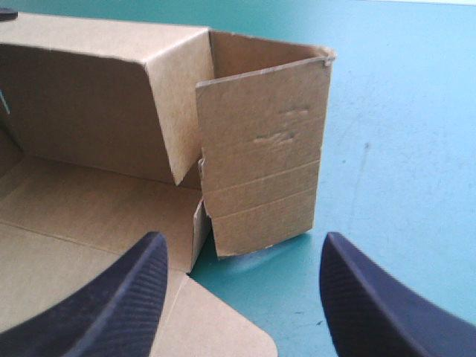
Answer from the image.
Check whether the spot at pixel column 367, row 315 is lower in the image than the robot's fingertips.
Yes.
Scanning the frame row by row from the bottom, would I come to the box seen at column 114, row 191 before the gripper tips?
No.
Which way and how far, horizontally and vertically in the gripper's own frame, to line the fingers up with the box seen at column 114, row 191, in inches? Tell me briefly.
You'd move 6 in left and 4 in down.
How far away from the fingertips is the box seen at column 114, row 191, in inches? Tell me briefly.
13 in, roughly.
